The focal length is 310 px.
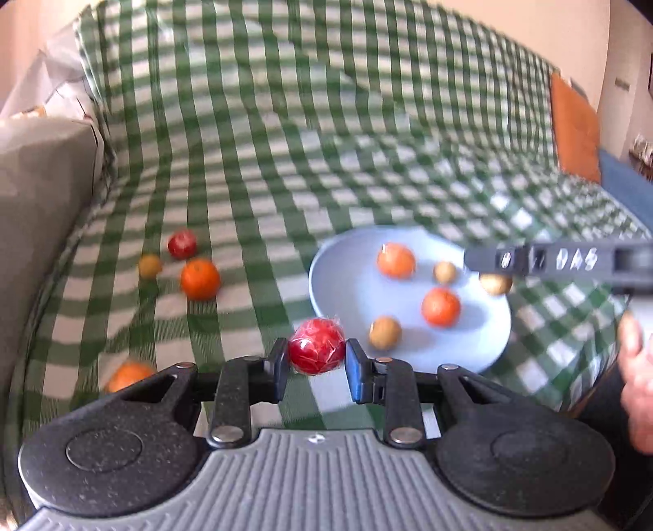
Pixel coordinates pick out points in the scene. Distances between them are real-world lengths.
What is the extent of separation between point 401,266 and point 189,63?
1.768 feet

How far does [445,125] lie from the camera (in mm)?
670

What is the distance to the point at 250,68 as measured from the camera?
494mm

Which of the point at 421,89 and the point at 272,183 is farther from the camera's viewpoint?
the point at 421,89

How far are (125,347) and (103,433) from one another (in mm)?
203

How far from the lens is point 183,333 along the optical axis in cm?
23.6

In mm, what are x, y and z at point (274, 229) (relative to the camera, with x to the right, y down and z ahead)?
(-55, -54, 373)

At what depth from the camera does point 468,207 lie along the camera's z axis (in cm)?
48.5

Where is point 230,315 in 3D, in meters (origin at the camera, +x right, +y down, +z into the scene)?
(-0.079, 0.038, 0.262)

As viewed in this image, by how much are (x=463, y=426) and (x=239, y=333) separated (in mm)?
215

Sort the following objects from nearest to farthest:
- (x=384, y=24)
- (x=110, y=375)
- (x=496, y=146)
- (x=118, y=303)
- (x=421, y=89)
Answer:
(x=110, y=375), (x=118, y=303), (x=384, y=24), (x=421, y=89), (x=496, y=146)

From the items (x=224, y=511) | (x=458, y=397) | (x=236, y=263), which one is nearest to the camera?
(x=224, y=511)

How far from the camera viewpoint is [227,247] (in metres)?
0.337

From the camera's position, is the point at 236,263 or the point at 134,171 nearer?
the point at 236,263

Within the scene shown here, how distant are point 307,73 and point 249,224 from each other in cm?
38.6

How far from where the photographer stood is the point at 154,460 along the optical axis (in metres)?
0.046

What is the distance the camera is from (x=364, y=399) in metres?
0.099

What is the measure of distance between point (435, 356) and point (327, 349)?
144 mm

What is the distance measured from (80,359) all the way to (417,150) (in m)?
0.635

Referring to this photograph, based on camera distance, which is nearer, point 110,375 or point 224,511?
point 224,511

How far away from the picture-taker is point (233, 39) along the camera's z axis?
1.496ft

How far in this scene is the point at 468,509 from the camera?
36mm

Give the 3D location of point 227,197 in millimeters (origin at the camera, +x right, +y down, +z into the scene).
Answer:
(-132, -108, 419)
